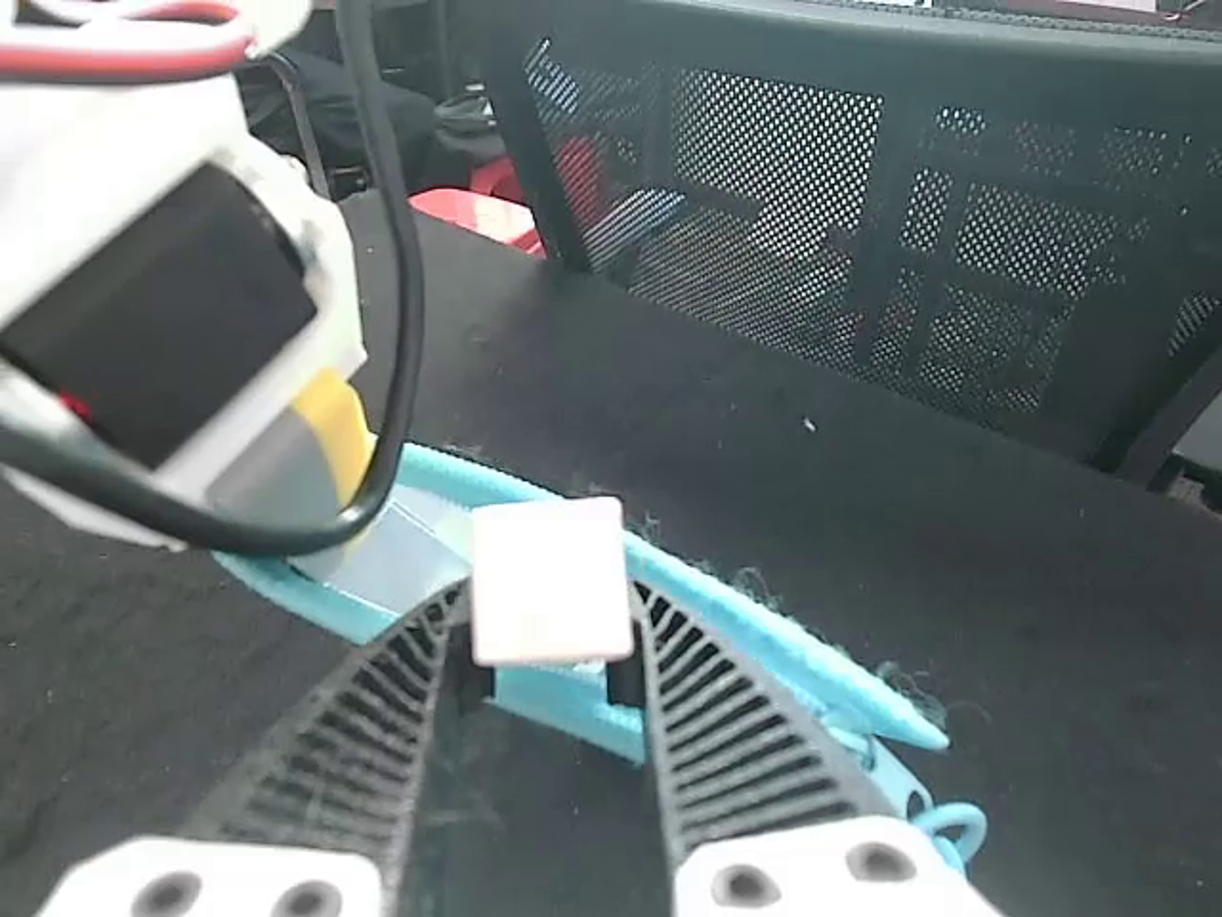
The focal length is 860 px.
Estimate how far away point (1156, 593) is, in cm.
35.3
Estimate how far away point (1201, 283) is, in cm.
38.6
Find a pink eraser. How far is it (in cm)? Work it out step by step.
Location: (550, 575)
Endpoints: (547, 501), (553, 663)
Apparent size = sqrt((553 - 547)**2 + (663 - 501)**2) = 162 px
True size ~ 2.1 cm
Depth = focal length * true size / apparent size = 860 * 2.1 / 162 = 11.1 cm
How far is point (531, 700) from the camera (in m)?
0.148
